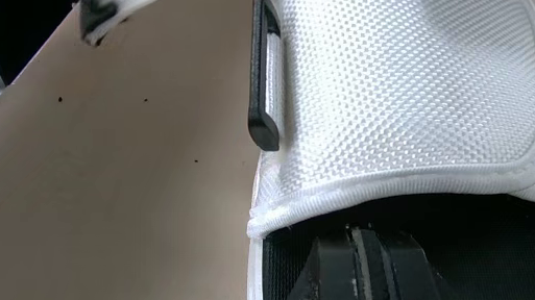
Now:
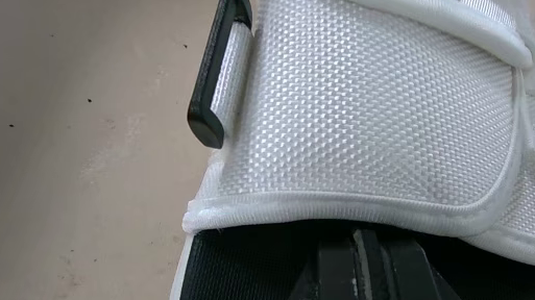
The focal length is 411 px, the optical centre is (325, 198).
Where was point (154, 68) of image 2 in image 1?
hidden
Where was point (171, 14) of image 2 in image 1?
hidden
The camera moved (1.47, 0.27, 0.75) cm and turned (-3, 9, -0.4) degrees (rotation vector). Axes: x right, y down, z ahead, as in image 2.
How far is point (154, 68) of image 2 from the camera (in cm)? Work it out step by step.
Same point in image 1: hidden, so can't triangulate
Depth by eye ≈ 13.4 cm
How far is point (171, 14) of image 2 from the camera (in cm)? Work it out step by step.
Same point in image 1: hidden, so can't triangulate
Depth by eye ≈ 14.5 cm
